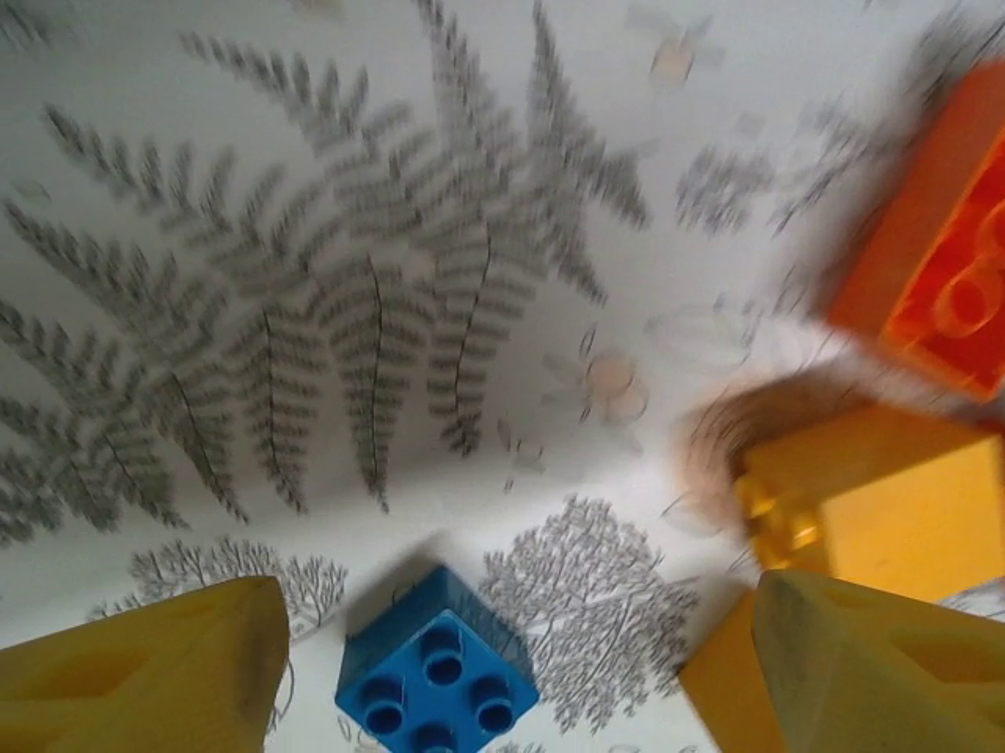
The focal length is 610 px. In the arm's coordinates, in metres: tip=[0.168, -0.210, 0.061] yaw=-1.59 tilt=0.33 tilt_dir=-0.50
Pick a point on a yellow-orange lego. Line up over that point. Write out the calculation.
Yellow-orange lego: pixel (881, 498)
Going straight down, the gripper lands at: (484, 495)
Gap right in the picture ≈ 0.074 m
Gap up in the picture ≈ 0.005 m
Picture right, in the arm's axes = (cos(yaw), sin(yaw)) = (cos(-1.59), sin(-1.59)) = (-0.019, -1.000)
Picture up, in the arm's axes = (-sin(yaw), cos(yaw)) = (1.000, -0.019)
Move = gap right × picture right + gap up × picture up = 0.074 × (-0.019, -1.000) + 0.005 × (1.000, -0.019) = (0.004, -0.074) m
New position = tip + move = (0.168, -0.210) + (0.004, -0.074) = (0.172, -0.284) m
Distance to move = √(0.004² + (-0.074)²) = 0.074 m
Lined up before the move (within 0.02 m)? 0.074 ≥ 0.02, so no
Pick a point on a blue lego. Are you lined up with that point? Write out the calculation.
Blue lego: pixel (437, 678)
Going straight down, the gripper lands at: (484, 495)
Gap right in the picture ≈ -0.013 m
Gap up in the picture ≈ -0.031 m
Picture right, in the arm's axes = (cos(yaw), sin(yaw)) = (cos(-1.59), sin(-1.59)) = (-0.019, -1.000)
Picture up, in the arm's axes = (-sin(yaw), cos(yaw)) = (1.000, -0.019)
Move = gap right × picture right + gap up × picture up = -0.013 × (-0.019, -1.000) + (-0.031) × (1.000, -0.019) = (-0.031, 0.014) m
New position = tip + move = (0.168, -0.210) + (-0.031, 0.014) = (0.137, -0.196) m
Distance to move = √((-0.031)² + 0.014²) = 0.034 m
Lined up (within 0.02 m)? 0.034 ≥ 0.02, so no
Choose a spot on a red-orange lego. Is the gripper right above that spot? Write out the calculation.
Red-orange lego: pixel (922, 297)
Going straight down, the gripper lands at: (484, 495)
Gap right in the picture ≈ 0.088 m
Gap up in the picture ≈ 0.044 m
Picture right, in the arm's axes = (cos(yaw), sin(yaw)) = (cos(-1.59), sin(-1.59)) = (-0.019, -1.000)
Picture up, in the arm's axes = (-sin(yaw), cos(yaw)) = (1.000, -0.019)
Move = gap right × picture right + gap up × picture up = 0.088 × (-0.019, -1.000) + 0.044 × (1.000, -0.019) = (0.042, -0.089) m
New position = tip + move = (0.168, -0.210) + (0.042, -0.089) = (0.210, -0.299) m
Distance to move = √(0.042² + (-0.089)²) = 0.098 m
Lined up (within 0.02 m)? 0.098 ≥ 0.02, so no
